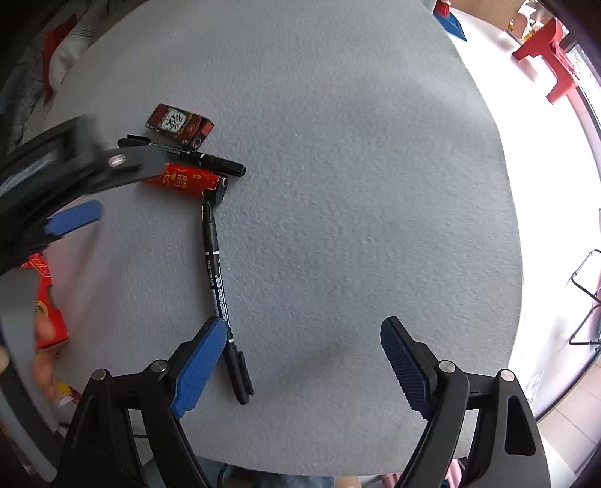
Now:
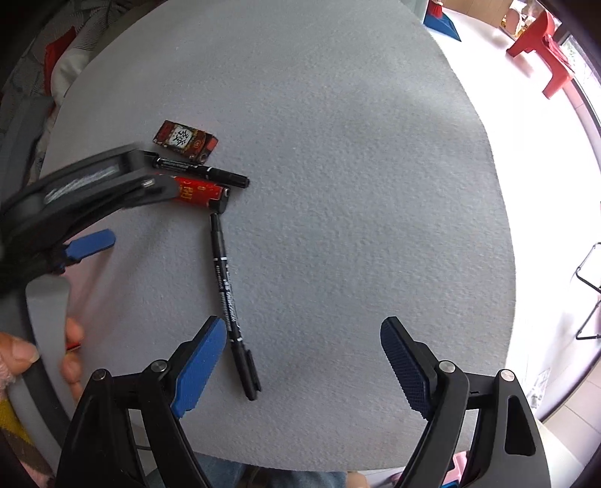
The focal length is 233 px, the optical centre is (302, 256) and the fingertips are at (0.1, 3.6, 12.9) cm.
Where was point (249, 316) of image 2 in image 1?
[241, 315]
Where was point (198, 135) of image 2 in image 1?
[193, 119]
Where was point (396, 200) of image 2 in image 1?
[404, 195]
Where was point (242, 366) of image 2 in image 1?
[233, 368]
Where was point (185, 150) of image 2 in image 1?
[178, 134]
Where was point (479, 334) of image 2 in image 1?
[483, 340]
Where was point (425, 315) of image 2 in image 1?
[431, 319]
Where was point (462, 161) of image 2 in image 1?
[473, 158]
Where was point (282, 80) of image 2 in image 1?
[285, 64]
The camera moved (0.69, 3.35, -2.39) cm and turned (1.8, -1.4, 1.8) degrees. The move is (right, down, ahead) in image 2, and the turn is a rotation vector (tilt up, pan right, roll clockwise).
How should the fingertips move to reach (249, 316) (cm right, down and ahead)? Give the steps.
In image 1: (241, 315)
Lens distortion: too large to triangulate
Depth: about 17.6 cm
Right of the camera: about -4.2 cm
Down from the camera: about 4.7 cm
From the fingertips = (right, down, depth) - fingertips = (-4.2, 4.7, 17.6) - (0.1, 3.6, 12.9) = (-4.3, 1.1, 4.7) cm
If I closed now, would that point be between the fingertips? no
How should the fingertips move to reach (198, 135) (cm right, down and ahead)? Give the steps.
In image 1: (193, 119)
Lens distortion: too large to triangulate
Depth: about 17.2 cm
Right of the camera: about -9.2 cm
Down from the camera: about -10.8 cm
From the fingertips = (right, down, depth) - fingertips = (-9.2, -10.8, 17.2) - (0.1, 3.6, 12.9) = (-9.3, -14.4, 4.3) cm
If I closed now, would that point be between the fingertips? no
